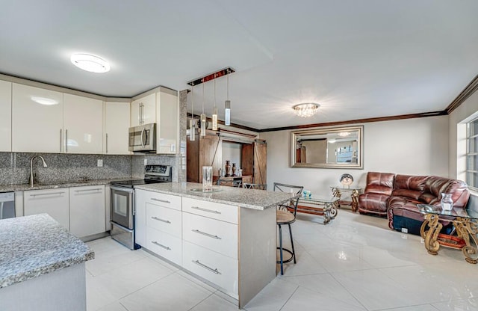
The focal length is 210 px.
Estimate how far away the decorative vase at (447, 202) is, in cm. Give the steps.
Edge pixels: (446, 193), (446, 211)
Real size ≈ 24.1 cm
Size in the image = 211 - 193 = 18 px
Distance from the camera = focal length · real size / size in the image = 210 · 24.1 / 18 = 281.2 cm
